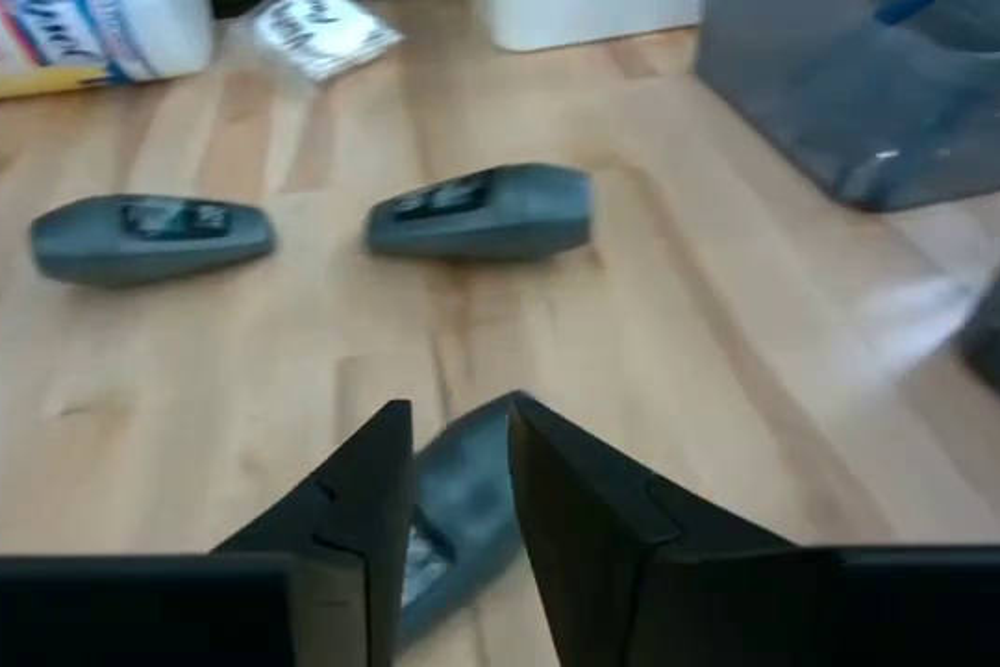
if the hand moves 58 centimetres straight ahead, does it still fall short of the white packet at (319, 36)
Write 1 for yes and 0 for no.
0
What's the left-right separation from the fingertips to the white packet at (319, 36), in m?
0.078 metres to the left
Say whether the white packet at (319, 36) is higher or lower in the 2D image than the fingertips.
higher
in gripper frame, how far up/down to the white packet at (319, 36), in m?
0.100 metres up
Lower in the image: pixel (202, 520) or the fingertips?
pixel (202, 520)
